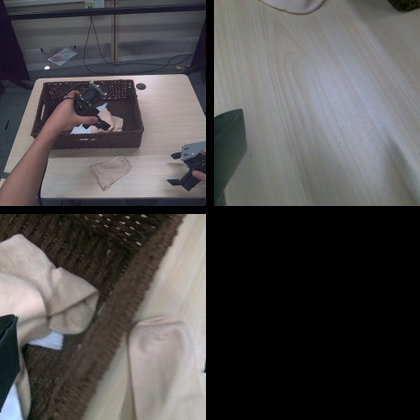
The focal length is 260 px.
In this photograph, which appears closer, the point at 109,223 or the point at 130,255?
the point at 109,223

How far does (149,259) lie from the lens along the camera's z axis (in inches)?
7.12

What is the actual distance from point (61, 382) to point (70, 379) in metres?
0.035

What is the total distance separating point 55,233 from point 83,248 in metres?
0.034

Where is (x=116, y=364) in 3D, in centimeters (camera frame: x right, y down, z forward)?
(1.4, 4.9, 27.3)

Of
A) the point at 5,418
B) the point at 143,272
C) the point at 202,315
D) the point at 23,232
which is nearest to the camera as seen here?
the point at 143,272

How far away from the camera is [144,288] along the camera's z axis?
0.555 feet

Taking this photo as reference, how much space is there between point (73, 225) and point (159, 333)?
151 mm

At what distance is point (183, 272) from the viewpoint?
31.0 cm

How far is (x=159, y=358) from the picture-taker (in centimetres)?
28.3

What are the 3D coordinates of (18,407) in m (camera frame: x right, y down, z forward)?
(-0.073, 0.078, 0.224)

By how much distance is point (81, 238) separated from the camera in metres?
0.285

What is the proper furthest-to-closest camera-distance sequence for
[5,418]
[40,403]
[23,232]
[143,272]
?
[23,232], [40,403], [5,418], [143,272]

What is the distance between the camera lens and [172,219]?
179mm

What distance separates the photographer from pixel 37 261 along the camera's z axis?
0.789 feet

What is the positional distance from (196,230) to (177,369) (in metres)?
0.170

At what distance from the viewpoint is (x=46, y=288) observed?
237 mm

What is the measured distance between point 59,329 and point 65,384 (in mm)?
55

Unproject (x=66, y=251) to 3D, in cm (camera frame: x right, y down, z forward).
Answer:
(-4.0, -6.9, 27.9)

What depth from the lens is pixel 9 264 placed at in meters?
0.241

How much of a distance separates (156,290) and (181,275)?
0.037 metres

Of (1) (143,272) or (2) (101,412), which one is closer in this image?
(1) (143,272)

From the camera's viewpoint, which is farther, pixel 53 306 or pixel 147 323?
pixel 147 323
